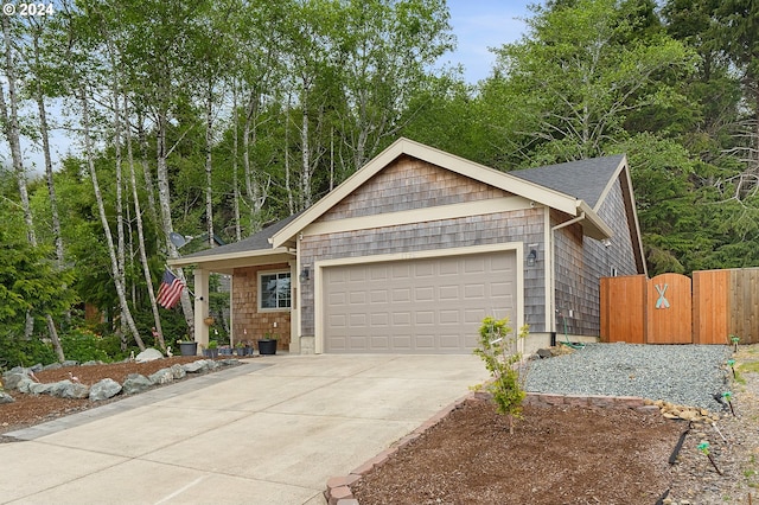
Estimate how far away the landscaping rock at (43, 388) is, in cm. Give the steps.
Endpoints: (28, 387), (52, 387)
True size ≈ 36.3 cm
Size in pixels = 52 − 28 = 24 px
Focal length ≈ 590 px
Distance from the camera = focal length × true size / size in pixels = 590 × 36.3 / 24 = 892.4 cm
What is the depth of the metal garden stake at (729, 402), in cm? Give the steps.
Endpoints: (728, 391), (733, 416)
True size ≈ 23.5 cm
Size in pixels = √((733 − 728)² + (416 − 391)²) = 25 px
Distance from the camera = focal length × true size / size in pixels = 590 × 23.5 / 25 = 554.6 cm
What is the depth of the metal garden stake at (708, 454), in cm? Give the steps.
Endpoints: (703, 440), (719, 475)
True size ≈ 25.5 cm
Size in pixels = √((719 − 703)² + (475 − 440)²) = 38 px
Distance from the camera = focal length × true size / size in pixels = 590 × 25.5 / 38 = 395.9 cm
